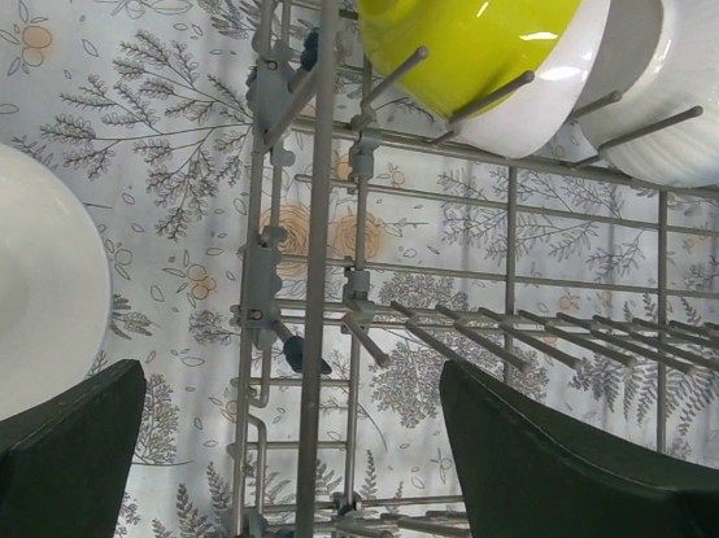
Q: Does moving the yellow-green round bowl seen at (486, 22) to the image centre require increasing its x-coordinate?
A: No
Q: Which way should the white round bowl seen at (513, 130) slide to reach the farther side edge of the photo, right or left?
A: Left
